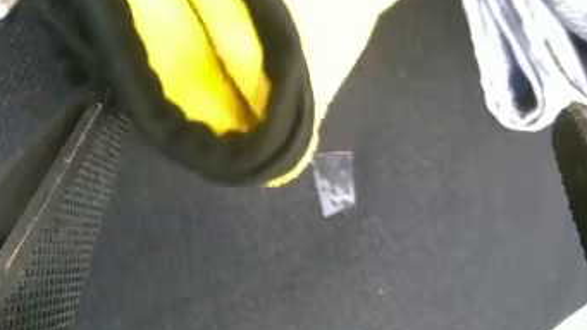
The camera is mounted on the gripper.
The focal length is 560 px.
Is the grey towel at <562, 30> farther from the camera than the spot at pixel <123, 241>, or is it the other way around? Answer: the grey towel at <562, 30>
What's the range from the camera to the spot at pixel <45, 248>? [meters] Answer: 0.086 m
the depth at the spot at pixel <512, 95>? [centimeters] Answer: 26.3 cm
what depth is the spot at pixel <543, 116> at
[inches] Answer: 10.1 in
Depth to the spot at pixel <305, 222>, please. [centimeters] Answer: 20.5 cm
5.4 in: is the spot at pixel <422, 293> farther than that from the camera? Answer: yes
